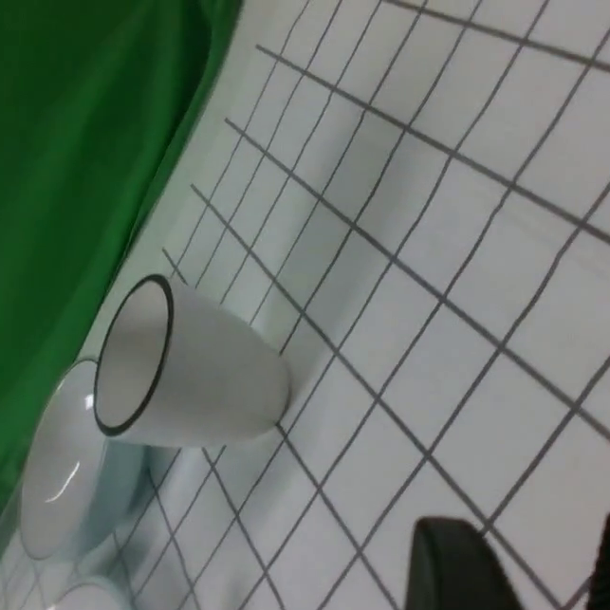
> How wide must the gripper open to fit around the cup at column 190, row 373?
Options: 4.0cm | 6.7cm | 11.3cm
6.7cm
